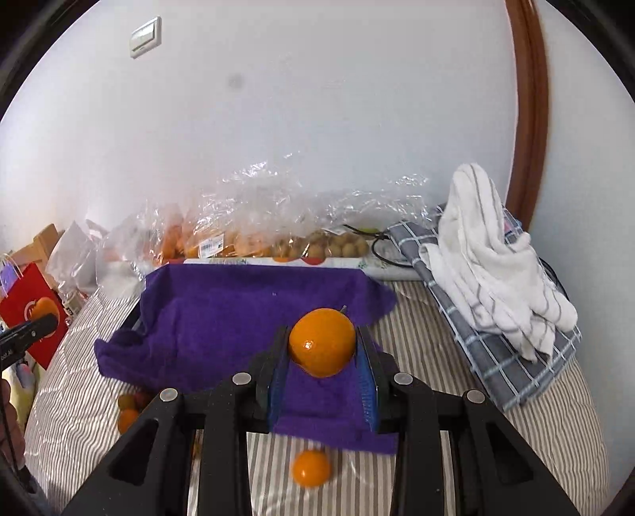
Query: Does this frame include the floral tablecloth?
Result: no
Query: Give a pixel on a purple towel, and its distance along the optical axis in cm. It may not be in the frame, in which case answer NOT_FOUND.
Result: (237, 325), 29.8 cm
